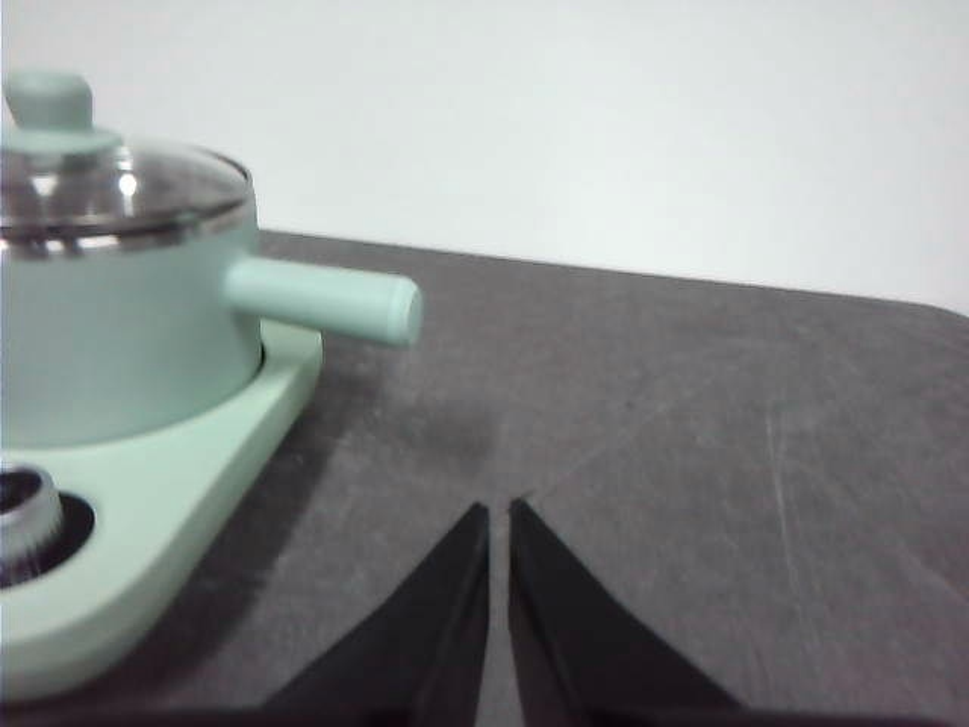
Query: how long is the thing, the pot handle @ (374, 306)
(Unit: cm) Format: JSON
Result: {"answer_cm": 8.5}
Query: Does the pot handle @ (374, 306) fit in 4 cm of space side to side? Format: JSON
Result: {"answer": true}
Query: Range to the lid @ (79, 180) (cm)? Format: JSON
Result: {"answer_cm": 26.5}
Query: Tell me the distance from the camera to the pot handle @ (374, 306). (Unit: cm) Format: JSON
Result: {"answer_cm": 29.1}
